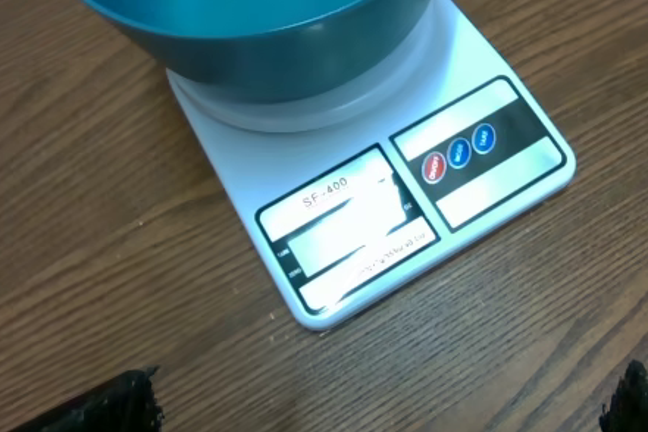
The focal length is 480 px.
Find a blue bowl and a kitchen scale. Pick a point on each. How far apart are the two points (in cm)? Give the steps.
Blue bowl: pixel (269, 31), depth ≈ 15.2 cm
Kitchen scale: pixel (378, 171), depth ≈ 22.5 cm
Offset across the image ≈ 4.9 cm
Depth offset = 22.5 - 15.2 = 7.3 cm
Straight-line distance = sqrt(offset across the image^2 + depth offset^2) = sqrt(4.9^2 + 7.3^2) = 8.8 cm
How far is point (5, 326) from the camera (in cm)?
22.9
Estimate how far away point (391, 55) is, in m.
0.215
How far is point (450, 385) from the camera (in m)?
0.208
